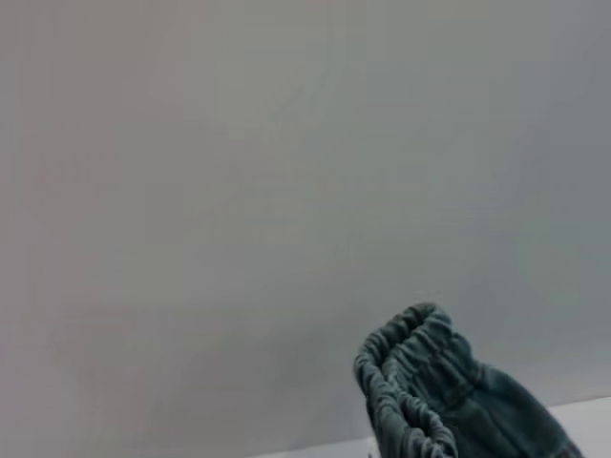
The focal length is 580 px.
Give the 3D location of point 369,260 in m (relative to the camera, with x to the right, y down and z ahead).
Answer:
(0.041, 0.016, 0.330)

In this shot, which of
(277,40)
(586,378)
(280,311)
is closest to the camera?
(277,40)

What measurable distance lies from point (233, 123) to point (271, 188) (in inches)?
1.57

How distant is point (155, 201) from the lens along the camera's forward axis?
27.2 centimetres

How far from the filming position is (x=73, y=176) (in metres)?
0.25

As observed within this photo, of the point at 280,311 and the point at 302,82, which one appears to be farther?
the point at 280,311

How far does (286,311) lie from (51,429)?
145mm

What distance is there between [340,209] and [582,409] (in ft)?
1.02

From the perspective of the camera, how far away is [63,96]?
0.770 ft

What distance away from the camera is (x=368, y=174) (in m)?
0.30

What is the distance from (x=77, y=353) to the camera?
30.5cm

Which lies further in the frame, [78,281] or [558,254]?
[558,254]

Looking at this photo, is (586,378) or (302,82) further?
(586,378)

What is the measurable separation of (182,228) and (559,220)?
0.735 ft

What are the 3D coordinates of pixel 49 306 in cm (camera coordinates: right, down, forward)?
(-12.1, 3.6, 28.6)

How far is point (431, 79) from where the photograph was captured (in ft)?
0.91

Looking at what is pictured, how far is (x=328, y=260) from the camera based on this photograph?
0.32 m

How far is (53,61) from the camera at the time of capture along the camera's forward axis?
22.7 cm

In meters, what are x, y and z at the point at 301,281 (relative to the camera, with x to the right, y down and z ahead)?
(0.002, 0.027, 0.324)

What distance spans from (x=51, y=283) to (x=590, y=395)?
0.42 m

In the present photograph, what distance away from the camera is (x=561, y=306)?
0.40m

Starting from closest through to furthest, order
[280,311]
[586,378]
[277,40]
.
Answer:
[277,40]
[280,311]
[586,378]

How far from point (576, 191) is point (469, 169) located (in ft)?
0.25
